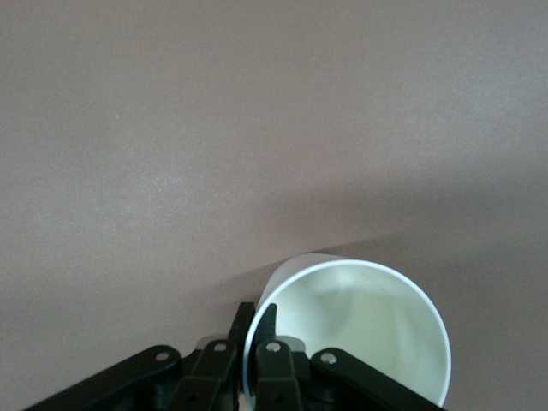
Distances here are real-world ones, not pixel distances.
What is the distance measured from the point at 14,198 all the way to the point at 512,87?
312mm

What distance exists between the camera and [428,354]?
5.98 inches

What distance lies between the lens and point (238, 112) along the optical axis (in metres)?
0.20

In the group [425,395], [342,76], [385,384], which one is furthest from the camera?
[342,76]

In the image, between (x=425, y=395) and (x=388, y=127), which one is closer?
(x=425, y=395)

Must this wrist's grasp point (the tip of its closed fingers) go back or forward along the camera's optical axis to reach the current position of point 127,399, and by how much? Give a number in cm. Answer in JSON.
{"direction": "back", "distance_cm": 6.8}

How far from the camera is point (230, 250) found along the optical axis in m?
0.20

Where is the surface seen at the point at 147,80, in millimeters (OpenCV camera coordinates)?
(-79, -78, 202)

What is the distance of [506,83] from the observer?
19.9 centimetres

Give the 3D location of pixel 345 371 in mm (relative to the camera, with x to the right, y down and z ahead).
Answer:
(22, 51, 103)

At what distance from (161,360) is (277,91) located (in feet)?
0.52

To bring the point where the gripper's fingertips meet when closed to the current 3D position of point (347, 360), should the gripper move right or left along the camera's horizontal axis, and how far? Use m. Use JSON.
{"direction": "right", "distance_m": 0.034}

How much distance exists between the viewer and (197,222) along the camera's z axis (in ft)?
0.67

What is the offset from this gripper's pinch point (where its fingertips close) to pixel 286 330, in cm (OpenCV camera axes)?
(1.6, 1.3, 4.0)

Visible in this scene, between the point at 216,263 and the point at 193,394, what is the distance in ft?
0.39

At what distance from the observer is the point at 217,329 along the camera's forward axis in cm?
20.4

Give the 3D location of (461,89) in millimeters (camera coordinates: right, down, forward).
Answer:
(112, -73, 199)

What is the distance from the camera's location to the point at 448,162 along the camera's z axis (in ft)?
0.66

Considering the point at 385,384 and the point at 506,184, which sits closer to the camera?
the point at 385,384

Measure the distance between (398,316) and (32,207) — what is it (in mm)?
224

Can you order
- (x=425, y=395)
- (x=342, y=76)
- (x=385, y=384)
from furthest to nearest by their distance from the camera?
(x=342, y=76)
(x=425, y=395)
(x=385, y=384)

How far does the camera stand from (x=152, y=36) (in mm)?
201

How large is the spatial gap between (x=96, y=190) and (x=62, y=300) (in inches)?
2.83

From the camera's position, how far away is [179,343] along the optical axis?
8.05 inches

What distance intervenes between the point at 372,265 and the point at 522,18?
0.594ft

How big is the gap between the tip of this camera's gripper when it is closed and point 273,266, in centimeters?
4.8

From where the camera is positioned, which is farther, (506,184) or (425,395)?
(506,184)
